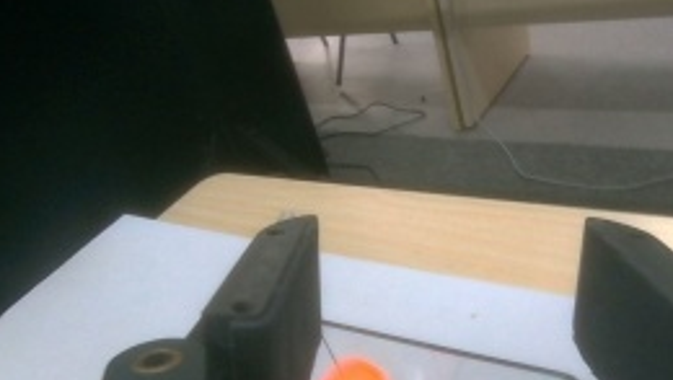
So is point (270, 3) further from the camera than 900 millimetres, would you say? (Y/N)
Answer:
Y.
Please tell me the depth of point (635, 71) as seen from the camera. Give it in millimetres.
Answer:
1806 millimetres, roughly.
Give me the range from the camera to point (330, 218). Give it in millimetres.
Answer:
That's 448 millimetres.
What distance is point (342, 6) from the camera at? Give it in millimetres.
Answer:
1749 millimetres from the camera.
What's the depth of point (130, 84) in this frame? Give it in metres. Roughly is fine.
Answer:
Maybe 1.18 metres.
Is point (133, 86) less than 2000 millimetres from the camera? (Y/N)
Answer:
Y.
